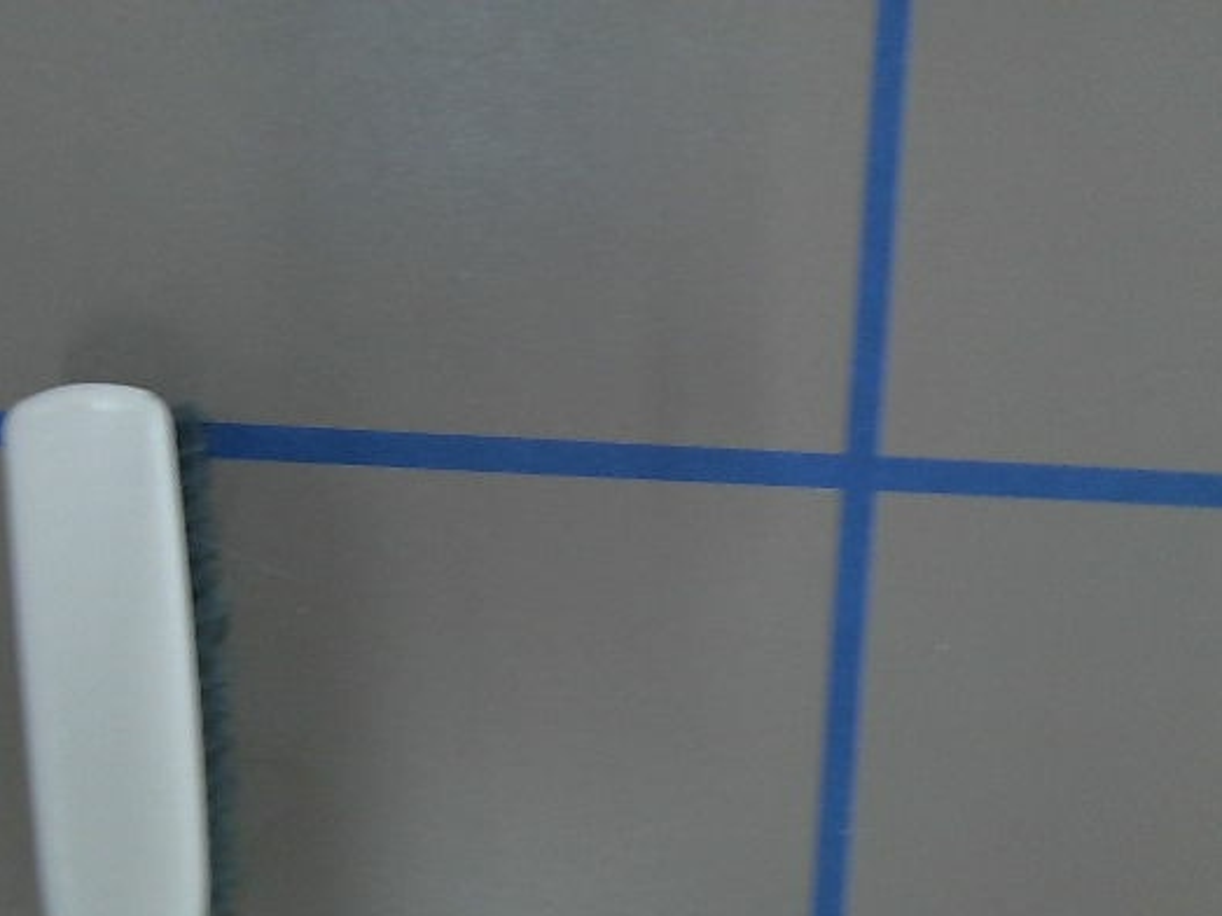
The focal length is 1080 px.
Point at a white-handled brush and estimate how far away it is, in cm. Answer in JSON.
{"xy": [106, 636], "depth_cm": 28.6}
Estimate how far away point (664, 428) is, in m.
0.324
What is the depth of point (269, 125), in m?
0.314
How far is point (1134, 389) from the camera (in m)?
0.334
